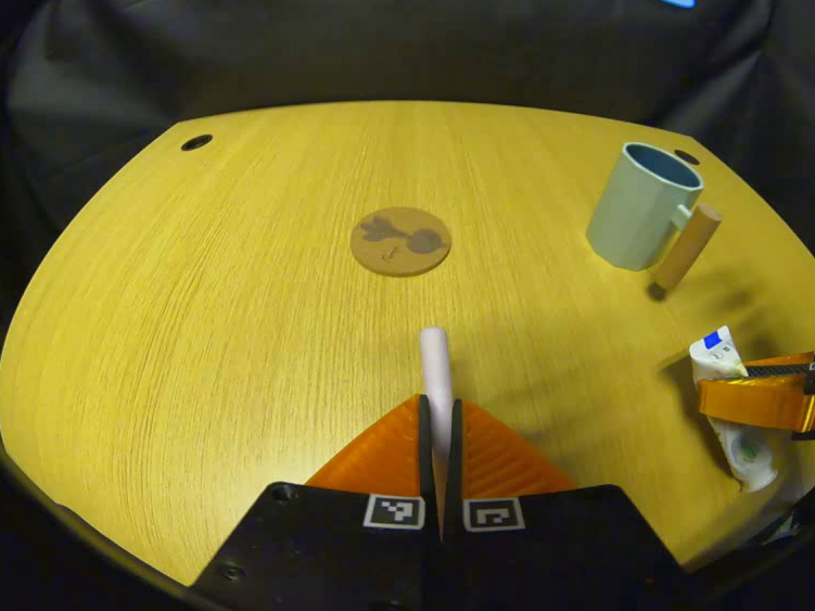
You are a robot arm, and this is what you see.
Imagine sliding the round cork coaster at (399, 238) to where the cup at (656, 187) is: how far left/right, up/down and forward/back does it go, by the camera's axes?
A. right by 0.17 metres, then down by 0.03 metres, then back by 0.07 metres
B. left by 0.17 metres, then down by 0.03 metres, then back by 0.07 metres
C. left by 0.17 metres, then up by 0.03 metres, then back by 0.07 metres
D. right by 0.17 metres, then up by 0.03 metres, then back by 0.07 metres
D.
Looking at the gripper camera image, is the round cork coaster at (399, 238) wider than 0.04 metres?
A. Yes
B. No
A.
